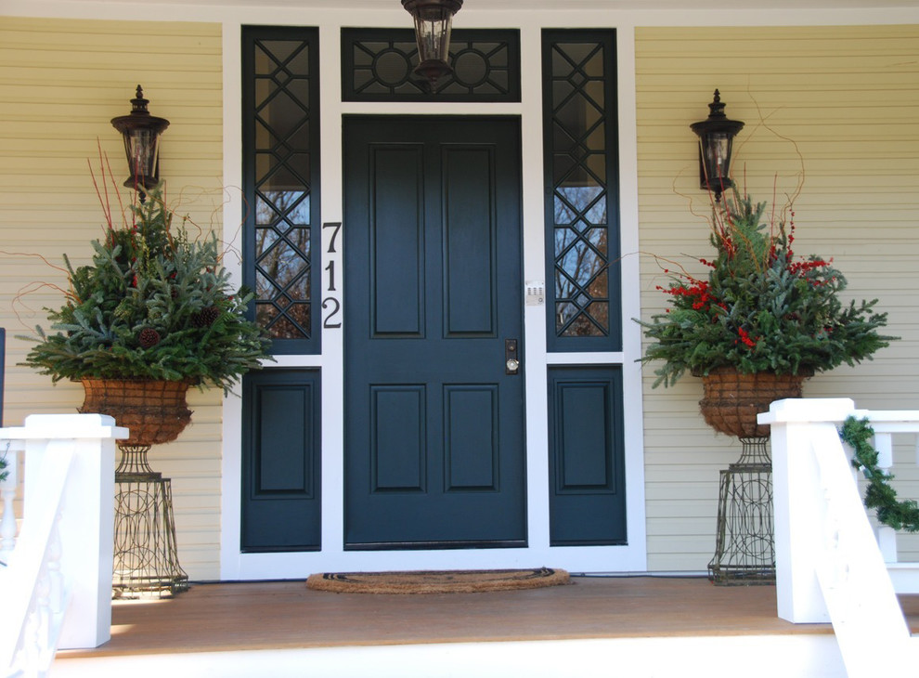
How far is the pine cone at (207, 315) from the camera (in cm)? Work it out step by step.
Endpoints: (193, 325), (219, 309)
Real size ~ 11.9 cm
Size in pixels = sqrt((219 - 193)**2 + (325 - 309)**2) = 31 px
Focal length ~ 1030 px
Depth = focal length * real size / size in pixels = 1030 * 11.9 / 31 = 395.4 cm
